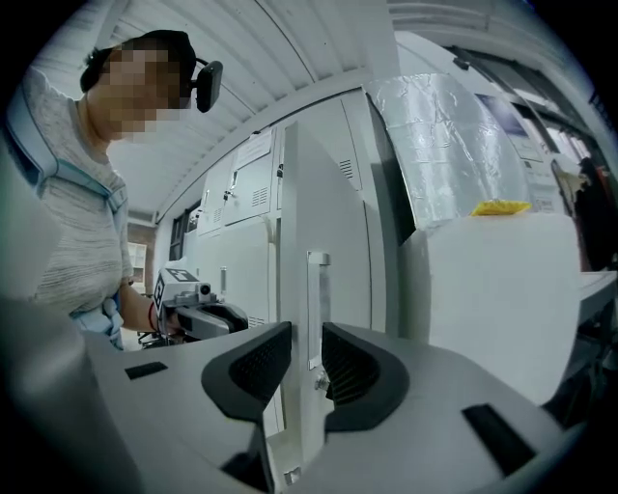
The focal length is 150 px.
Input: How far is the surface at 186,326 from me, looking through this camera?
Output: 15.8 centimeters
Input: how far away is the surface at 294,205 from the camera in this shot
Output: 11.8 centimeters
Input: The surface at 198,307 is further than the surface at 299,142 by how much?
Output: 6.4 centimeters
Input: Depth of the surface at 424,255 from the viewer?
Output: 23.4 centimeters
Input: is the surface at 301,144 more distant from the lens than the surface at 410,365
Output: yes
